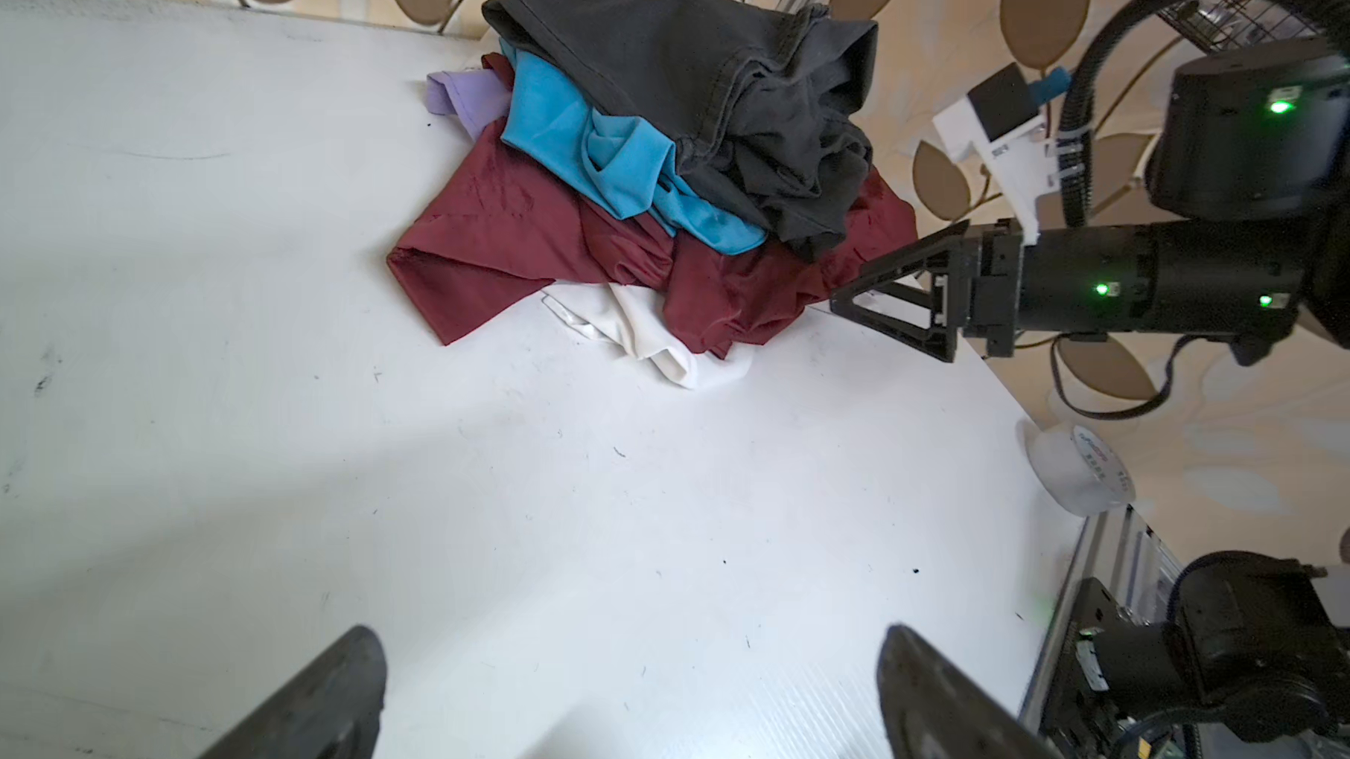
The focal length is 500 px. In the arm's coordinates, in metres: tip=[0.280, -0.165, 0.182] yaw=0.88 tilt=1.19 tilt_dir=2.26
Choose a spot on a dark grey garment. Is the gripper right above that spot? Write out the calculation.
Dark grey garment: pixel (751, 81)
Going straight down, the gripper lands at: (461, 739)
Gap right in the picture ≈ 0.113 m
Gap up in the picture ≈ 0.378 m
Picture right, in the arm's axes = (cos(yaw), sin(yaw)) = (cos(0.88), sin(0.88)) = (0.637, 0.771)
Picture up, in the arm's axes = (-sin(yaw), cos(yaw)) = (-0.771, 0.637)
Move = gap right * picture right + gap up * picture up = 0.113 * (0.637, 0.771) + 0.378 * (-0.771, 0.637) = (-0.219, 0.328) m
New position = tip + move = (0.280, -0.165) + (-0.219, 0.328) = (0.061, 0.163) m
Distance to move = sqrt((-0.219)^2 + 0.328^2) = 0.394 m
Lined up (within 0.02 m)? 0.394 >= 0.02, so no
